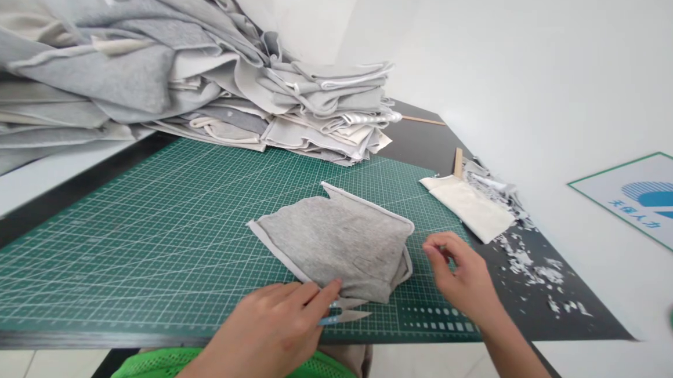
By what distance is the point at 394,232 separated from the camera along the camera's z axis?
30.1cm

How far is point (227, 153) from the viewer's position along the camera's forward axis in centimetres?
33.9

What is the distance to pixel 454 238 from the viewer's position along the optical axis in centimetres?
25.1

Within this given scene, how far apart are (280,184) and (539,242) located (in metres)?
0.67

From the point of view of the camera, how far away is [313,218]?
11.76 inches

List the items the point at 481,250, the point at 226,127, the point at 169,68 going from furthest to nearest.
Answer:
the point at 481,250 → the point at 226,127 → the point at 169,68

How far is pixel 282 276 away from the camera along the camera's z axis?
234 millimetres

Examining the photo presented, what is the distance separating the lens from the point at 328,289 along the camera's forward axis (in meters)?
0.21

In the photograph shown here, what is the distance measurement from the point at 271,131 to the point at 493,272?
1.856 feet

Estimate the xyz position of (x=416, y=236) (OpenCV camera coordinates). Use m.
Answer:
(0.150, 0.117, 0.336)

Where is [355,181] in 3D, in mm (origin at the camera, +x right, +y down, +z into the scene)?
(42, -22, 392)

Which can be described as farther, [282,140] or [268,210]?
[282,140]

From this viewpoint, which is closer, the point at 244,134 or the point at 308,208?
the point at 308,208

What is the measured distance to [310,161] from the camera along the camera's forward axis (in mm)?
394

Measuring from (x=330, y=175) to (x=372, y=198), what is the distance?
0.11 meters

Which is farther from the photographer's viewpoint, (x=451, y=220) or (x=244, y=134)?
(x=451, y=220)

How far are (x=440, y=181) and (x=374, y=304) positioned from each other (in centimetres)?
39.3

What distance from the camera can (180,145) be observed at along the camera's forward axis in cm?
32.1

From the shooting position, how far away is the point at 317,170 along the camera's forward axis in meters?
0.38

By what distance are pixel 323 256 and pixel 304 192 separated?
143 mm

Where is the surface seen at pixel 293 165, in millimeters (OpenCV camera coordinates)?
(-89, -66, 371)

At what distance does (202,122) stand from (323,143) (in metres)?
0.23

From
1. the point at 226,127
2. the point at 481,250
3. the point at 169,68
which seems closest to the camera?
the point at 169,68
